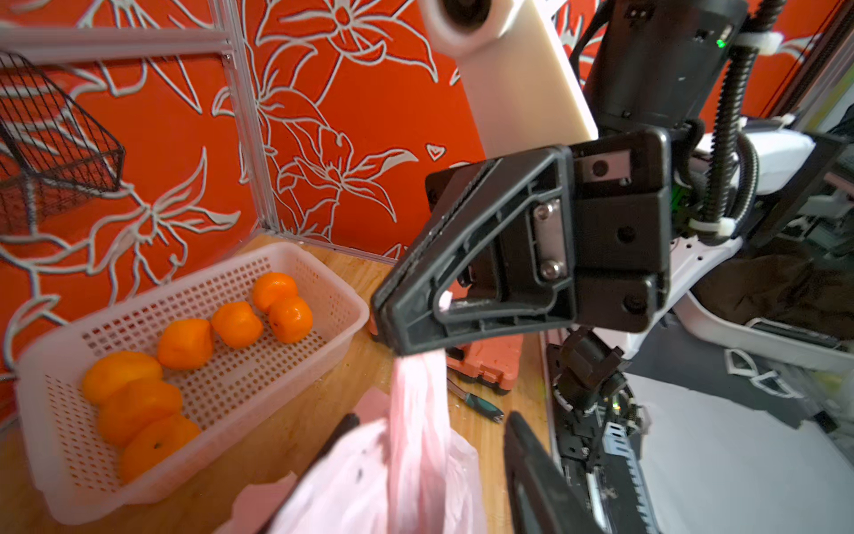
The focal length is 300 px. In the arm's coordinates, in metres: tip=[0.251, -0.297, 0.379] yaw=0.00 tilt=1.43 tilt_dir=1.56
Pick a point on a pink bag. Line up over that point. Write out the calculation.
Pink bag: pixel (415, 416)
Going straight down, the gripper lands at: (432, 427)
Error right in the picture ≈ -0.005 m
Error up in the picture ≈ -0.001 m
Picture right, in the arm's axes = (cos(yaw), sin(yaw)) = (cos(0.00), sin(0.00)) = (1.000, 0.000)
Picture up, in the arm's axes = (-sin(yaw), cos(yaw)) = (0.000, 1.000)
Move = error right × picture right + error up × picture up = -0.005 × (1.000, 0.000) + (-0.001) × (0.000, 1.000) = (-0.005, -0.001) m
Goal = tip + move = (0.251, -0.297) + (-0.005, -0.001) = (0.246, -0.298) m
Length of the move = √((-0.005)² + (-0.001)²) = 0.005 m
Lined up to begin with (within 0.02 m)? 0.005 < 0.02, so yes
